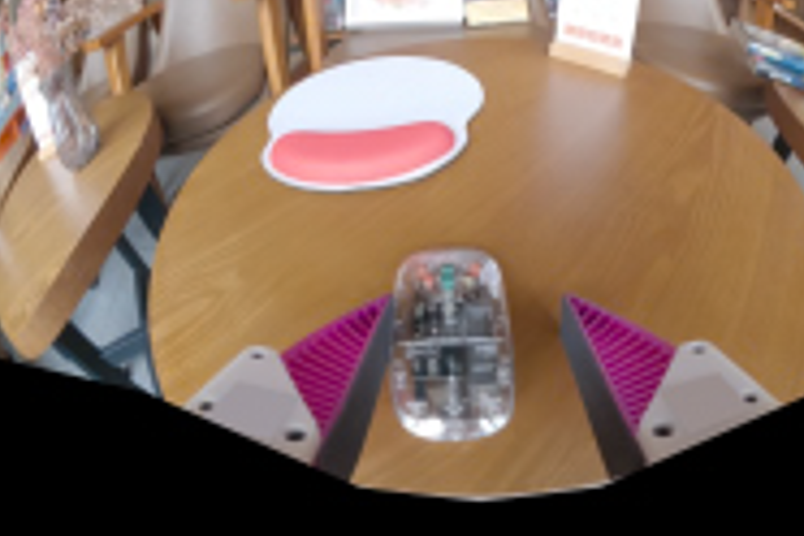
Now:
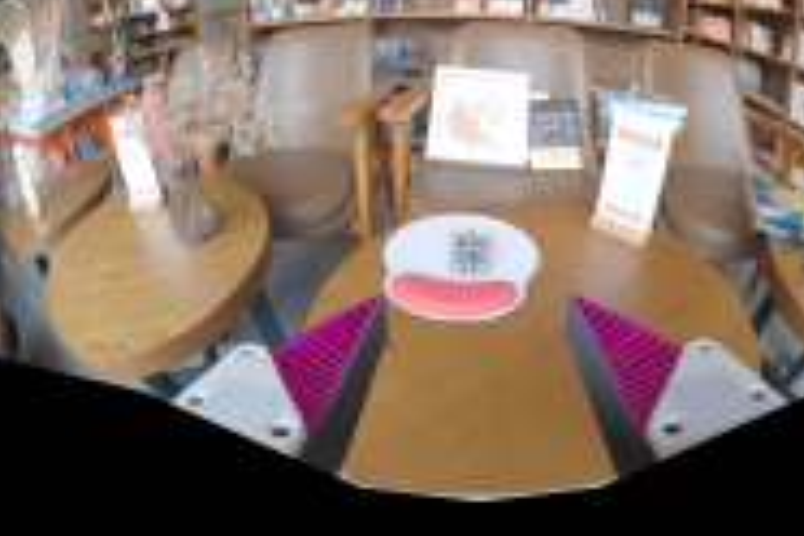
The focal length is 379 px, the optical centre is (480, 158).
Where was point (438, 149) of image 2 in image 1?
[358, 14]
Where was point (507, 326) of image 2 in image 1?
[443, 186]
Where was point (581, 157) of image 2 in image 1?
[527, 8]
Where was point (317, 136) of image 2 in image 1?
[228, 33]
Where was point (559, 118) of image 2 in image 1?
out of view
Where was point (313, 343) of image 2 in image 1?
on the gripper
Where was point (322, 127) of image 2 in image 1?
[232, 22]
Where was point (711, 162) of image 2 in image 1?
[676, 17]
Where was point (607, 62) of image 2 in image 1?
out of view
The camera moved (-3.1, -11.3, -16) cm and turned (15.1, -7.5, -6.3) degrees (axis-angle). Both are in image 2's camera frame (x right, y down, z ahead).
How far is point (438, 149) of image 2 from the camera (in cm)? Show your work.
Same point in image 1: (358, 14)
Lens distortion: too large to triangulate
Depth ≈ 113.1 cm
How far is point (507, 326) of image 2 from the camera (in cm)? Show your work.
Same point in image 1: (443, 186)
Lens distortion: too large to triangulate
Depth ≈ 44.1 cm
